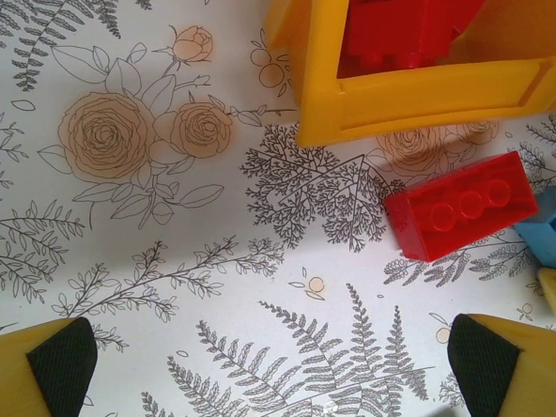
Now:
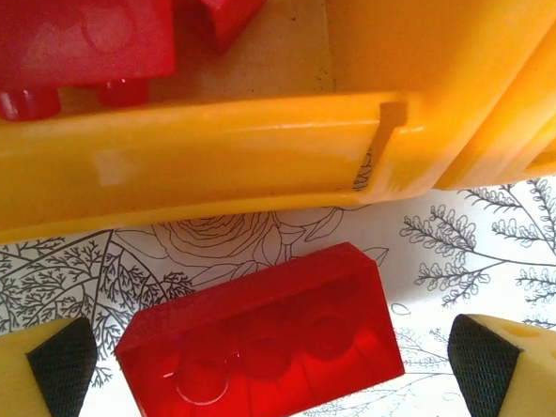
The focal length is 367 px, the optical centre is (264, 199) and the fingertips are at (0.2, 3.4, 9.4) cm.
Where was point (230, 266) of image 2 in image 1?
[424, 175]
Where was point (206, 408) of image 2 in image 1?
[445, 234]
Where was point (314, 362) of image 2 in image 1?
[491, 208]
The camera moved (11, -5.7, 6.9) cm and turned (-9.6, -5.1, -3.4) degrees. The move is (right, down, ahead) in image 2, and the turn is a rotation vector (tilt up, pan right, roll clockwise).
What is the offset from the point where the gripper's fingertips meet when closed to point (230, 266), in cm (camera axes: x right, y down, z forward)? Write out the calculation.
In image 1: (424, 175)
Lens distortion: small
Corrected for the turn = (424, 175) rotated by (9.6, 5.1, 3.4) degrees = (472, 121)
Disparity in x = 472 − 230 = 242 px
Pixels from centre = 472 − 264 = 208 px
Depth = (focal length × move right − pixels from centre × move ahead) / disparity = (367 × 11 − 208 × 6.9) / 242 = (4037 − 1435.2) / 242 = 2601.8 / 242 = 10.8 cm
Right of the camera = (x − centre x) × depth / focal length = (230 − 264) × 10.8 / 367 = -1.0 cm
Down from the camera = (y − centre y) × depth / focal length = (266 − 199) × 10.8 / 367 = 2.0 cm
From the fingertips = (right, down, depth) − fingertips = (-1.0, 2.0, 10.8) − (0.2, 3.4, 9.4) = (-1.2, -1.4, 1.4) cm
Between the fingers? no
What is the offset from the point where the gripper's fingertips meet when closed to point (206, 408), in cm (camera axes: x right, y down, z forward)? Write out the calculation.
In image 1: (445, 234)
Lens distortion: small
Corrected for the turn = (445, 234) rotated by (9.6, 5.1, 3.4) degrees = (486, 185)
Disparity in x = 486 − 206 = 280 px
Pixels from centre = 486 − 264 = 222 px
Depth = (focal length × move right − pixels from centre × move ahead) / disparity = (367 × 11 − 222 × 6.9) / 280 = (4037 − 1531.8) / 280 = 2505.2 / 280 = 8.9 cm
Right of the camera = (x − centre x) × depth / focal length = (206 − 264) × 8.9 / 367 = -1.4 cm
Down from the camera = (y − centre y) × depth / focal length = (408 − 199) × 8.9 / 367 = 5.1 cm
From the fingertips = (right, down, depth) − fingertips = (-1.4, 5.1, 8.9) − (0.2, 3.4, 9.4) = (-1.6, 1.7, -0.5) cm
Between the fingers? maybe
